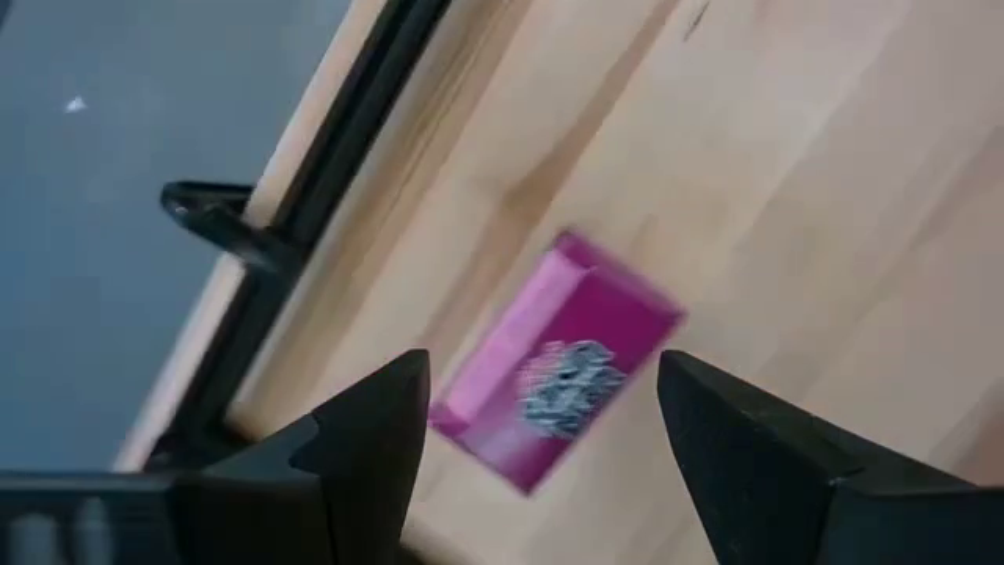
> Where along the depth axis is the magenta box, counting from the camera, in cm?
13.6 centimetres
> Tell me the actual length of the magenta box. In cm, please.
6.8 centimetres
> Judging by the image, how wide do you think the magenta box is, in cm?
3.8 centimetres
